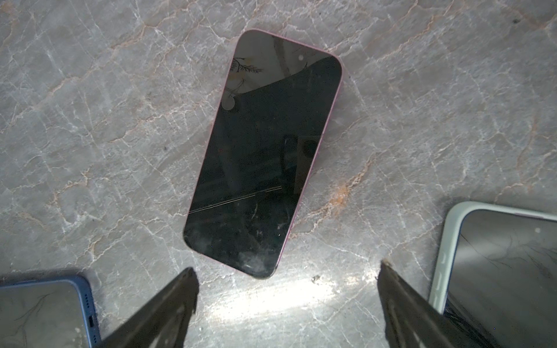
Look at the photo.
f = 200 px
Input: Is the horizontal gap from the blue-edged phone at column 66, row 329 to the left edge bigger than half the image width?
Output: no
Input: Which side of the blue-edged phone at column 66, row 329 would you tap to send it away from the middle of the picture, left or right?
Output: right
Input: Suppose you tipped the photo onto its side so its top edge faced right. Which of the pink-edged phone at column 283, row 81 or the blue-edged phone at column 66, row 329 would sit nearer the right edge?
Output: the pink-edged phone
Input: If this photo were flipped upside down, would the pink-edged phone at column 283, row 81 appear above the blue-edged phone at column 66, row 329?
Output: no
